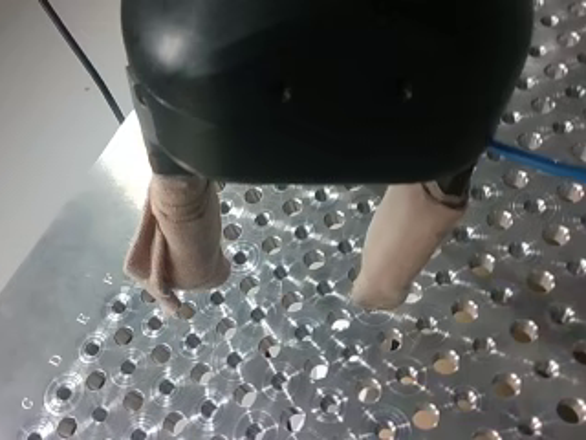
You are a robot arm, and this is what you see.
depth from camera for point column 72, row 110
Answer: Roughly 1.372 m
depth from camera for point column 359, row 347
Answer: Roughly 0.204 m
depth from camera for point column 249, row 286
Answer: Roughly 0.227 m
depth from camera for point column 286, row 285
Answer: Roughly 0.224 m
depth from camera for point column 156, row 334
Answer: Roughly 0.224 m
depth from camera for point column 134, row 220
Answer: Roughly 0.259 m
